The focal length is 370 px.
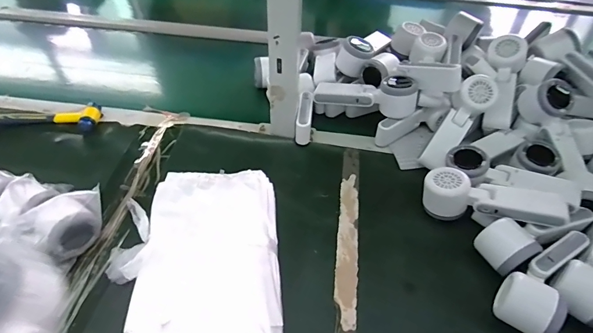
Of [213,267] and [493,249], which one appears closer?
[213,267]

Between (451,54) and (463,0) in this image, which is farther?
(463,0)

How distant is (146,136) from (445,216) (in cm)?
48.1

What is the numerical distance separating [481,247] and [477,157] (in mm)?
133

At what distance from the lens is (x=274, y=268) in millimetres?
425

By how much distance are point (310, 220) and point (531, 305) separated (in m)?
0.267

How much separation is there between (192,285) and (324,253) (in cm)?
16.7

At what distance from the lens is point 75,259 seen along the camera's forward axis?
1.492 ft

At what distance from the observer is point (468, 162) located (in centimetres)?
52.1

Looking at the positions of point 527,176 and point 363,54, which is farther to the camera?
point 363,54

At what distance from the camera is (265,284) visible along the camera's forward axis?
0.399 meters

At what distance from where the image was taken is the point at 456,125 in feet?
1.874

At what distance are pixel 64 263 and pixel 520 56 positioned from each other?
72.6cm

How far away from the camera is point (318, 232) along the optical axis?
49.3cm

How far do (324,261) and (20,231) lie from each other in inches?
13.69

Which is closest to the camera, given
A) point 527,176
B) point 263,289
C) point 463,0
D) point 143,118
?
point 263,289

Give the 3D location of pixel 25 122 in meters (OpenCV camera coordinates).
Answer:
(-0.447, -0.073, 0.608)

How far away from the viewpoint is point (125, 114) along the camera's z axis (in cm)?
64.3

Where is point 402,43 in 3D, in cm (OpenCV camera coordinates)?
(20.8, -24.2, 72.4)

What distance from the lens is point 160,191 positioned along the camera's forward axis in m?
0.480

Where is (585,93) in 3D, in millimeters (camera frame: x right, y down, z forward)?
(458, -116, 583)

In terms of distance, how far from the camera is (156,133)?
0.614 m

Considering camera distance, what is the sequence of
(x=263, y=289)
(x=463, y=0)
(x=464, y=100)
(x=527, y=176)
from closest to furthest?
1. (x=263, y=289)
2. (x=527, y=176)
3. (x=464, y=100)
4. (x=463, y=0)
